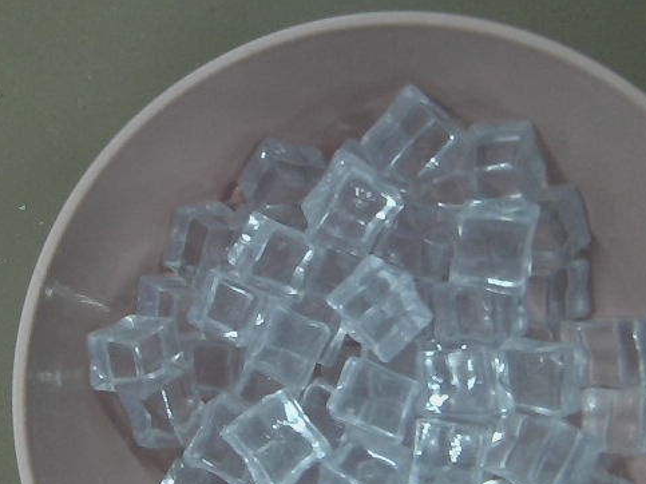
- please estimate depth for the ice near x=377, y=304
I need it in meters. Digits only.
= 0.196
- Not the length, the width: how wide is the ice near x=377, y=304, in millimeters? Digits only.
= 27
